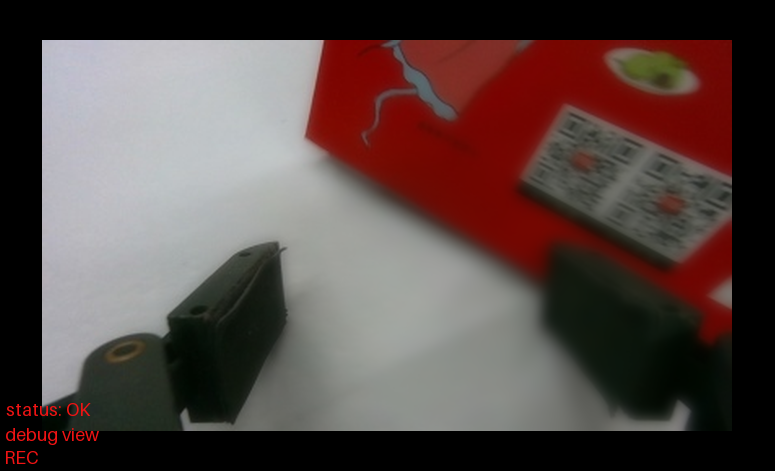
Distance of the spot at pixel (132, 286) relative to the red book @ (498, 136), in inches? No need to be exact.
about 5 inches
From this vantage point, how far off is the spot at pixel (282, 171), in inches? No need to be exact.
about 5 inches
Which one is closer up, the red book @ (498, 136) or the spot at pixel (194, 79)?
the red book @ (498, 136)
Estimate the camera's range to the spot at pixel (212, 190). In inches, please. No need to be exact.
about 5 inches
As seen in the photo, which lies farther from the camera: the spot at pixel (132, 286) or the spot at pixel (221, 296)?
the spot at pixel (132, 286)
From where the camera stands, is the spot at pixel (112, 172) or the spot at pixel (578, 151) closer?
the spot at pixel (578, 151)
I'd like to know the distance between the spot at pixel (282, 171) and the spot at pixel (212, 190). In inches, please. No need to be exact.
about 1 inch
